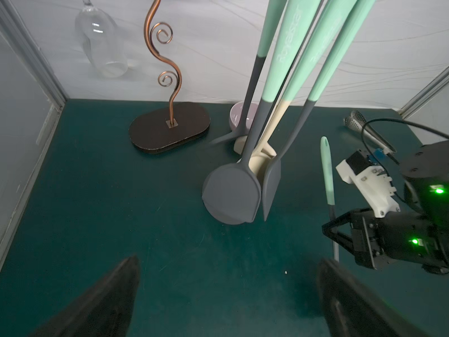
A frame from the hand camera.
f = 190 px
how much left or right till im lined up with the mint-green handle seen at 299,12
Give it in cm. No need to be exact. right by 5
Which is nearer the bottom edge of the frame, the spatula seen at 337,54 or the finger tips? the finger tips
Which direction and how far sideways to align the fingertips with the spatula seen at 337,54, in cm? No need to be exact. right by 9
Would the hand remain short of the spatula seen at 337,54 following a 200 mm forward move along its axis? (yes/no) no
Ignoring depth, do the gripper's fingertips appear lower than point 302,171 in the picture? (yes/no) yes
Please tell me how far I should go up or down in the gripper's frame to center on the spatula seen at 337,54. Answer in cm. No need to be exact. up by 9
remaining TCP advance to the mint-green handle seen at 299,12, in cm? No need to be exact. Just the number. 9
